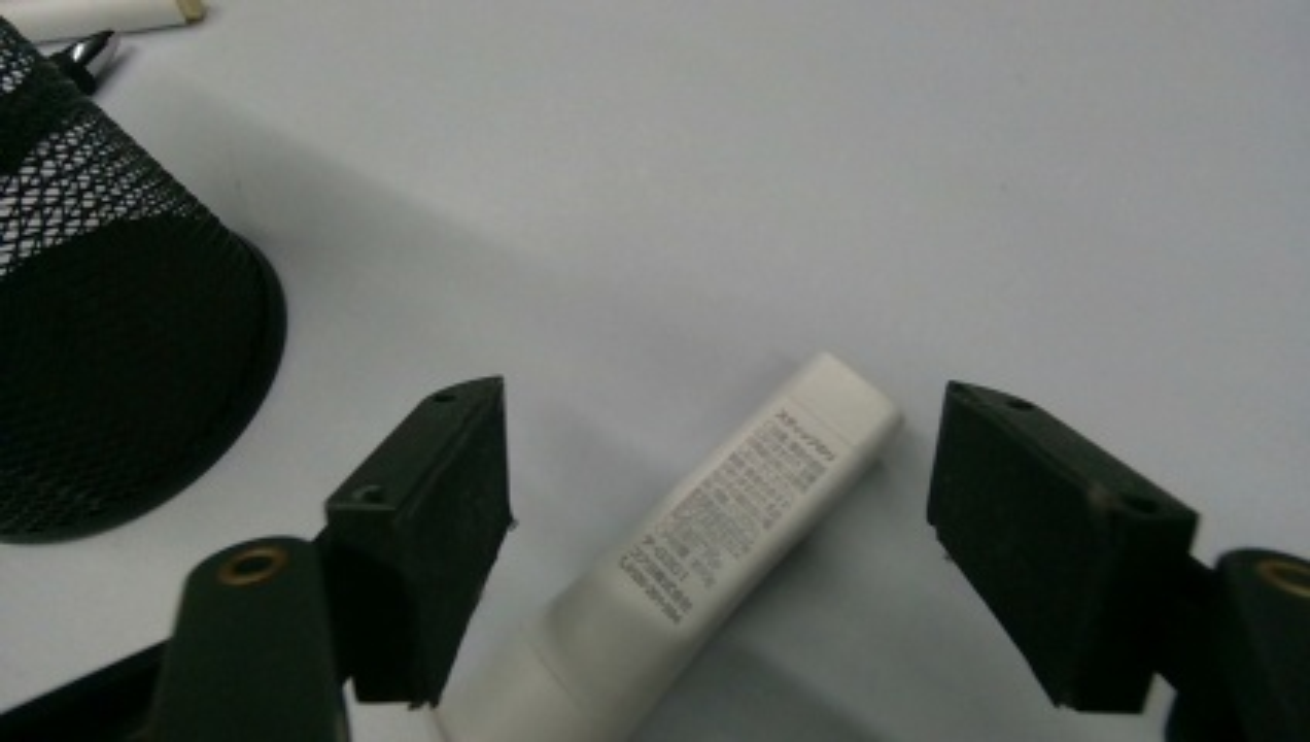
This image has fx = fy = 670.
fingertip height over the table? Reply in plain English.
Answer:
To bring its tips level with the table, the hand must descend 0.026 m.
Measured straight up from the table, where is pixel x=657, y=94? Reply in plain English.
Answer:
Measured up from the table, pixel x=657, y=94 is at 0.000 m.
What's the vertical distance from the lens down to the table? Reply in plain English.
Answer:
The lens's height over the table is 0.130 m.
